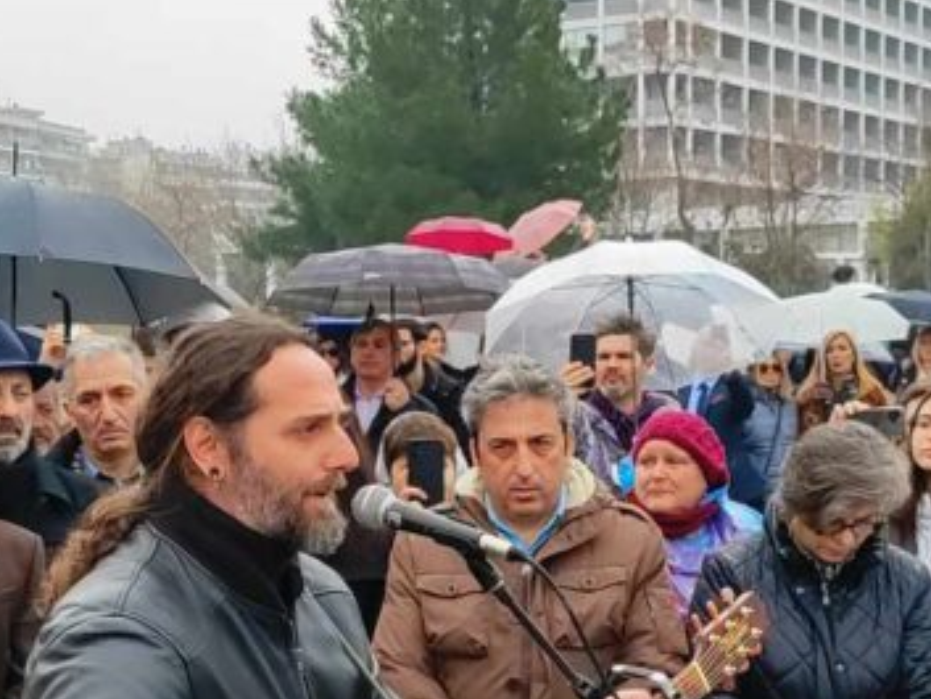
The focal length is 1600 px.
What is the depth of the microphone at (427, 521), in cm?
252.3
